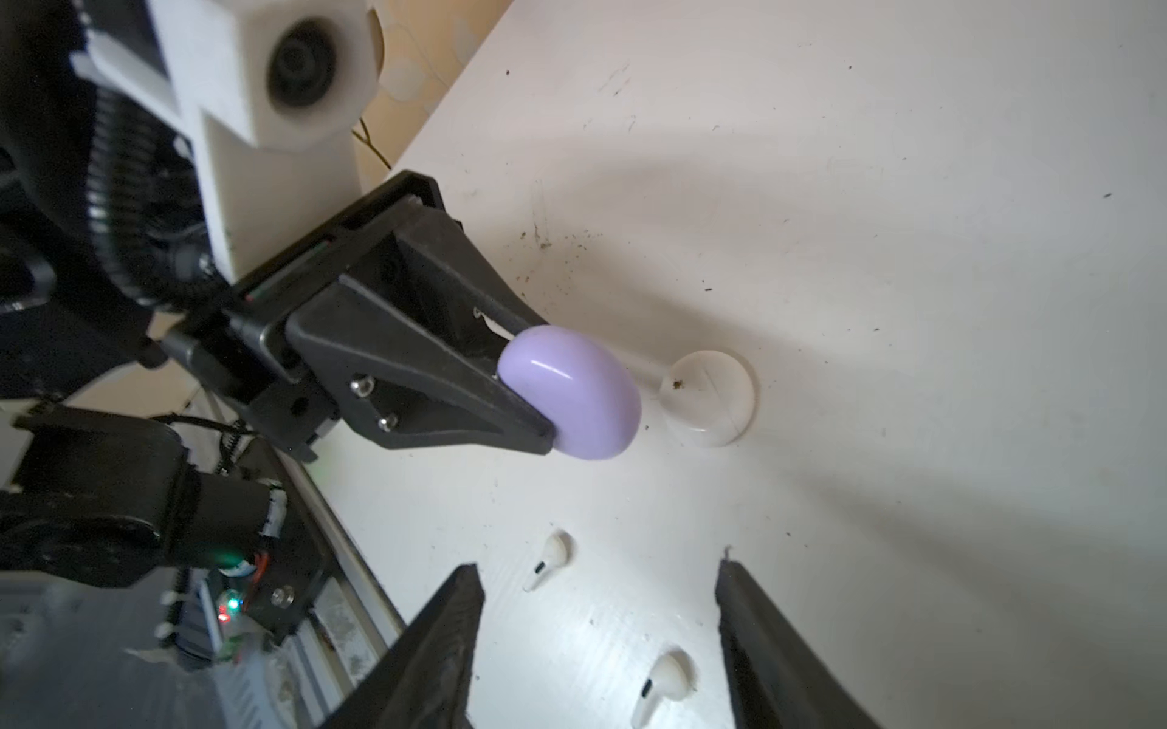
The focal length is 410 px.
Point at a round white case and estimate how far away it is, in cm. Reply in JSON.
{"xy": [706, 399], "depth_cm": 22.3}
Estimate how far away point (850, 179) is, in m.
0.25
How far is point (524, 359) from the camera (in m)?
0.12
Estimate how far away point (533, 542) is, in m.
0.24
